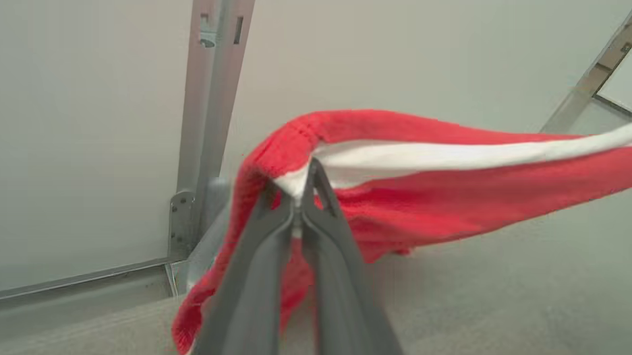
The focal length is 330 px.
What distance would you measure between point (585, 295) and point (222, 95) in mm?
560

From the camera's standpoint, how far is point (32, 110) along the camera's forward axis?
0.987 feet

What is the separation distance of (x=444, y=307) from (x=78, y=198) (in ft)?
1.474

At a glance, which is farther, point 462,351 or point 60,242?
point 60,242

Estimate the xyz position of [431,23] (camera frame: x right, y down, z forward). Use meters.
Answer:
(0.172, -0.230, 0.483)

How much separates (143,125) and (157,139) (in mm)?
26

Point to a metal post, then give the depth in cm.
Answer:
[215,52], 35.7 cm

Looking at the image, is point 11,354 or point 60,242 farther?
point 60,242

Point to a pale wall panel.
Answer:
(23, 87)

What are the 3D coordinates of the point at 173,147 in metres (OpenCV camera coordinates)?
(-0.182, -0.038, 0.407)

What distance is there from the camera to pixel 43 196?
1.194ft

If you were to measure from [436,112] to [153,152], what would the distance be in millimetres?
492

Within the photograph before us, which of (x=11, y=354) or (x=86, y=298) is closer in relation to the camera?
(x=11, y=354)

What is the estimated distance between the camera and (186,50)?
0.337 m

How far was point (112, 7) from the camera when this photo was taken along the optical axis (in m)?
0.278

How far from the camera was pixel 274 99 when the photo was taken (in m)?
0.443

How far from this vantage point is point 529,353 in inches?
13.89

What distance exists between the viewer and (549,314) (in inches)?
16.51

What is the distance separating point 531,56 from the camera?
65.0cm

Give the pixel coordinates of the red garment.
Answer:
[461,188]
